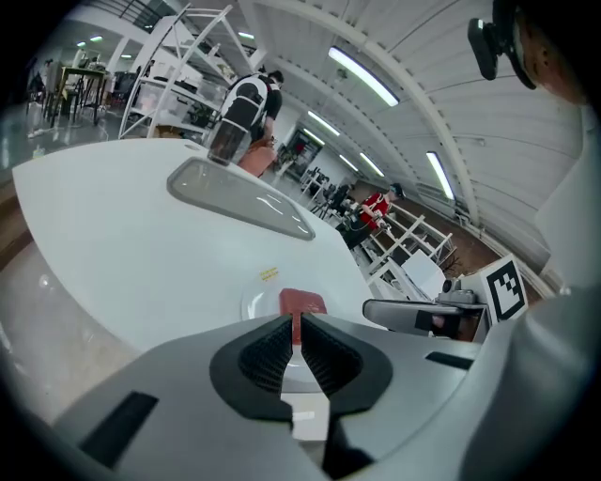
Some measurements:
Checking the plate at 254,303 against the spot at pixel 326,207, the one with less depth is the plate at 254,303.
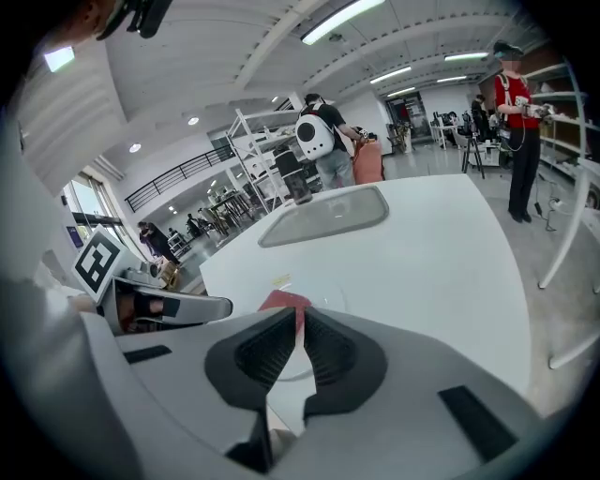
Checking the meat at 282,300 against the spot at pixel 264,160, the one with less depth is the meat at 282,300.
